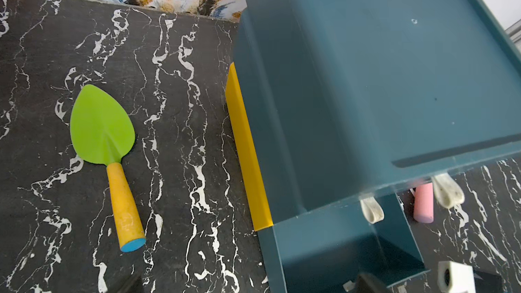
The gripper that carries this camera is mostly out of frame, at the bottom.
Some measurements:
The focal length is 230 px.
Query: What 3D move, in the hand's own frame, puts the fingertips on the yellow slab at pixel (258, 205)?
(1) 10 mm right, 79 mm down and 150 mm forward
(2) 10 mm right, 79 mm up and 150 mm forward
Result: (1)
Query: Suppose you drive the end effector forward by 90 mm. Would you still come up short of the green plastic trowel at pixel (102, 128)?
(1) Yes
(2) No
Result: (1)
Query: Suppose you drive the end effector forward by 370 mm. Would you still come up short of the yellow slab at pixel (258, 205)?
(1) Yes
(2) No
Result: (2)
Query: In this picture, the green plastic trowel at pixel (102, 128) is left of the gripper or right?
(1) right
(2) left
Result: (2)
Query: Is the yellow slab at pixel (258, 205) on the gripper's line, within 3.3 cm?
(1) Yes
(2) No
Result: (2)
